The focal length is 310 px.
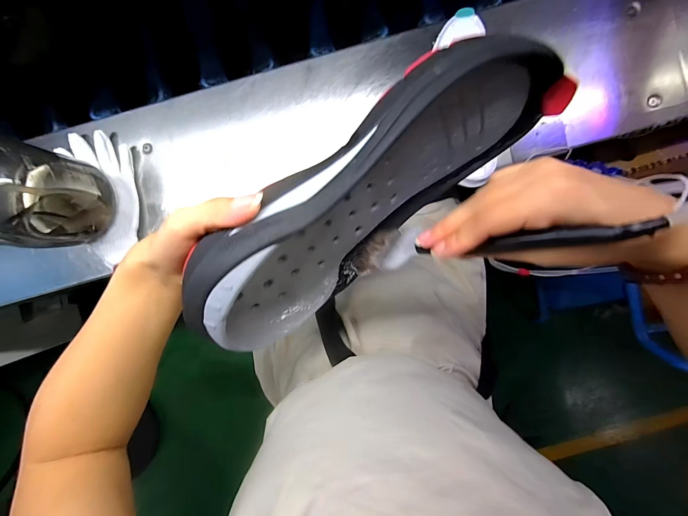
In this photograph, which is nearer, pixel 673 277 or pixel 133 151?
pixel 673 277

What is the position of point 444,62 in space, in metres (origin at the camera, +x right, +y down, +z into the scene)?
(0.060, -0.118, 0.187)

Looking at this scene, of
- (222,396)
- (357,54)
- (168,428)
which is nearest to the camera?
(357,54)

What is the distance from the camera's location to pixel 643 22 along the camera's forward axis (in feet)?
1.560

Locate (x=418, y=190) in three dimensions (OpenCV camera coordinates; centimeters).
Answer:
(6.6, -5.9, 27.4)

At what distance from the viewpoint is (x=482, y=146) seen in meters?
0.284

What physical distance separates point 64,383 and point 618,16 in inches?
30.53

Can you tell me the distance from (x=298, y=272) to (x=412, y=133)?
12.8cm

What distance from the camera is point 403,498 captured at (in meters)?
0.149

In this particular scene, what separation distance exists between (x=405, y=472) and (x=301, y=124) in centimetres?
45.8

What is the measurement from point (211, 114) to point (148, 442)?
51.30 inches

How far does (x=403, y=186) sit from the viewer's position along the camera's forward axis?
0.832 feet

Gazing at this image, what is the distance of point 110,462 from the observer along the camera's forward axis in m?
0.227

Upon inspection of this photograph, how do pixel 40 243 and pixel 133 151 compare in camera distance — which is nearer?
pixel 40 243

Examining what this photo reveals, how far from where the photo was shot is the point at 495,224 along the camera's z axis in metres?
0.176

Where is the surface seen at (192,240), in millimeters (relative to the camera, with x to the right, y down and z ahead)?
(-92, -11, 189)

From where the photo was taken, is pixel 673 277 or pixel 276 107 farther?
pixel 276 107

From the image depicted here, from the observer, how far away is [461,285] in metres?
0.452

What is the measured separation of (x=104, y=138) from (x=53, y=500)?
0.455 metres

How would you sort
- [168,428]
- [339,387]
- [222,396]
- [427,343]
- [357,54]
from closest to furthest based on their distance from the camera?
[339,387] → [427,343] → [357,54] → [168,428] → [222,396]

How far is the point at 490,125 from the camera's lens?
0.876 feet

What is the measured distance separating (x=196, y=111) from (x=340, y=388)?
1.488 feet

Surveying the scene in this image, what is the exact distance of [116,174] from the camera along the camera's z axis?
47.7cm
